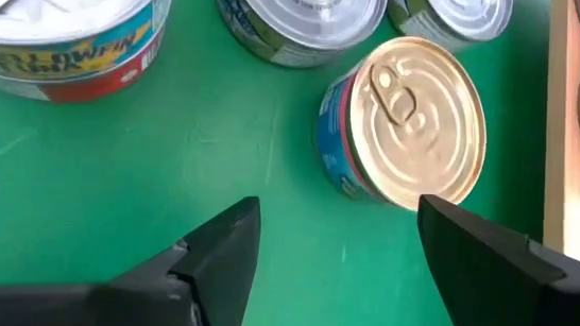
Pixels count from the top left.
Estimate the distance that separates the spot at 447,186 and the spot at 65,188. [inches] about 6.7 in
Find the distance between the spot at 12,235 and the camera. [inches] about 5.2 in
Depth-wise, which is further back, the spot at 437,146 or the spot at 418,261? the spot at 418,261
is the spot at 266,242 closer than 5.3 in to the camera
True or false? false
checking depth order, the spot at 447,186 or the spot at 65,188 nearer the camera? the spot at 65,188
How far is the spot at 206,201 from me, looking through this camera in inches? about 6.4 in
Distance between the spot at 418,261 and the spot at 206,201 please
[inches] about 5.2 in
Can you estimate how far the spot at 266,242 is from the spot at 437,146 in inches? about 3.8 in
